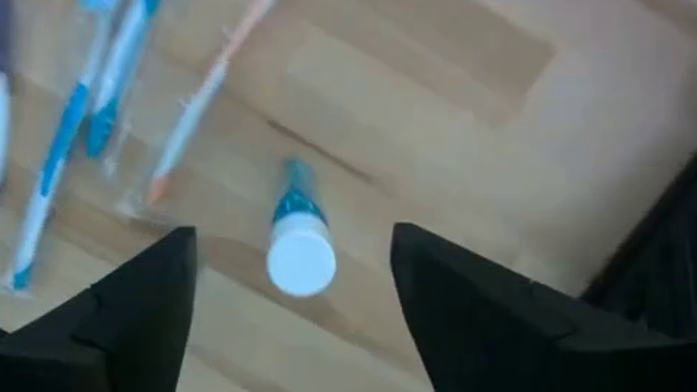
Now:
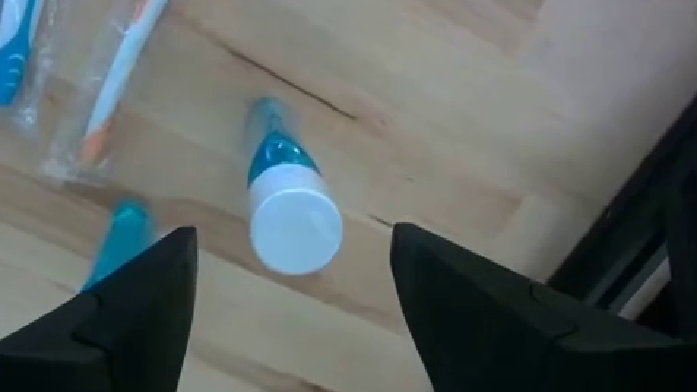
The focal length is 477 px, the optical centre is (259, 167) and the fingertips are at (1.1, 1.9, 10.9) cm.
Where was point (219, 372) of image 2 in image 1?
out of view
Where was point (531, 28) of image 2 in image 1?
[518, 112]
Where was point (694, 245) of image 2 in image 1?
[670, 317]
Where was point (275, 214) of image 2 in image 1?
[284, 246]
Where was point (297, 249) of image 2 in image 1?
[299, 274]
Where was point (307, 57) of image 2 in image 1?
[330, 129]
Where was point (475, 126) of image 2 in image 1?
[471, 191]
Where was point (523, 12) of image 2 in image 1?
[512, 98]
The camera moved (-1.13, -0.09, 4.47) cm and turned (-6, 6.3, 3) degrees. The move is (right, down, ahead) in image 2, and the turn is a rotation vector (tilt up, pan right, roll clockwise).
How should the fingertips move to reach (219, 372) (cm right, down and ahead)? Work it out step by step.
Same point in image 1: out of view, so can't triangulate
Depth ≈ 23.4 cm
Right of the camera = (x - centre x) · depth / focal length = (219 - 259) · 23.4 / 477 = -2.0 cm
Down from the camera = (y - centre y) · depth / focal length = (372 - 167) · 23.4 / 477 = 10.1 cm
From the fingertips = (right, down, depth) - fingertips = (-2.0, 10.1, 23.4) - (1.1, 1.9, 10.9) = (-3.1, 8.2, 12.5) cm
Between the fingers? no
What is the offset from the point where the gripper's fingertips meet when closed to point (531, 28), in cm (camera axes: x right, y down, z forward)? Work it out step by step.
Same point in image 1: (518, 112)
Lens distortion: small
Without the rotation = (518, 112) rotated by (6, -6.3, -3) degrees = (453, 53)
Shift in x = 453 - 531 = -78 px
Pixels from centre = 453 - 259 = 194 px
Depth = (focal length · move right - pixels from centre · move ahead) / shift = (477 · (-1.13) - 194 · 4.47) / (-78) = (-539.01 - 867.18) / (-78) = -1406.19 / (-78) = 18.0 cm
Right of the camera = (x - centre x) · depth / focal length = (531 - 259) · 18.0 / 477 = 10.3 cm
Down from the camera = (y - centre y) · depth / focal length = (28 - 167) · 18.0 / 477 = -5.2 cm
From the fingertips = (right, down, depth) - fingertips = (10.3, -5.2, 18.0) - (1.1, 1.9, 10.9) = (9.2, -7.1, 7.1) cm
Between the fingers? no
